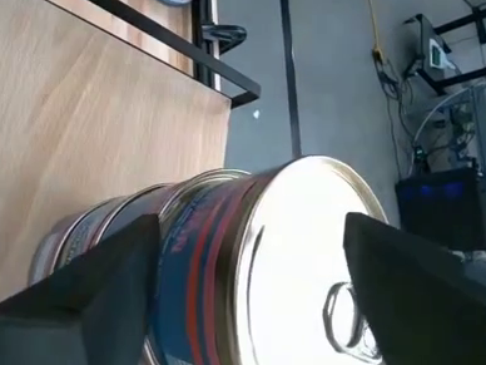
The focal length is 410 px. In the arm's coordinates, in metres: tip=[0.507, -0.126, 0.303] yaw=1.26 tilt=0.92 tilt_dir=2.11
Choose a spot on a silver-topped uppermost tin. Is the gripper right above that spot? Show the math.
Silver-topped uppermost tin: at (306, 247)
Where the gripper would land: (259, 229)
Gap right in the picture: about 0.012 m
Gap up in the picture: about -0.005 m
Picture right, in the arm's axes = (cos(yaw), sin(yaw)) = (cos(1.26), sin(1.26)) = (0.306, 0.952)
Picture up, in the arm's axes = (-sin(yaw), cos(yaw)) = (-0.952, 0.306)
Move = gap right * picture right + gap up * picture up = 0.012 * (0.306, 0.952) + (-0.005) * (-0.952, 0.306) = (0.008, 0.010) m
Goal = tip + move = (0.507, -0.126) + (0.008, 0.010) = (0.515, -0.116) m
Length of the move = sqrt(0.008^2 + 0.010^2) = 0.013 m
Lined up (within 0.02 m)? 0.013 < 0.02, so yes
